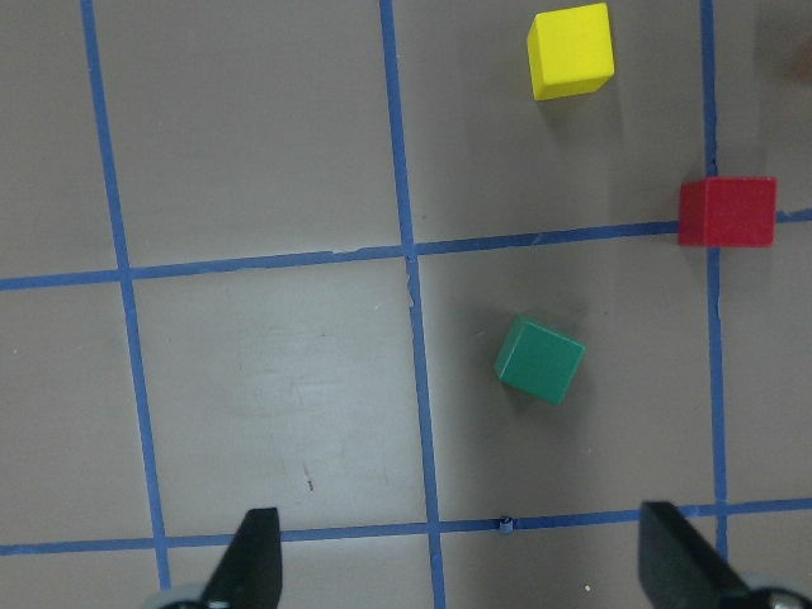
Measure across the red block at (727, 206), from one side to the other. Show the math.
Actual span ≈ 4.7 cm
Edge pixels: (727, 178), (727, 245)
Span in the image = 245 − 178 = 67 px
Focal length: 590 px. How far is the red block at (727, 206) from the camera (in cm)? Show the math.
Distance from the camera = focal length × actual span / span in the image = 590 × 4.7 / 67 = 41.4 cm
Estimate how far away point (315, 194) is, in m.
0.477
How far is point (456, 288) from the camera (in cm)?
48.0
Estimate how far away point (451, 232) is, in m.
0.476
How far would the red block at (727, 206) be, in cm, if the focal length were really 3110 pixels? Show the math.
Distance from the camera = focal length × actual span / span in the image = 3110 × 4.7 / 67 = 218.2 cm
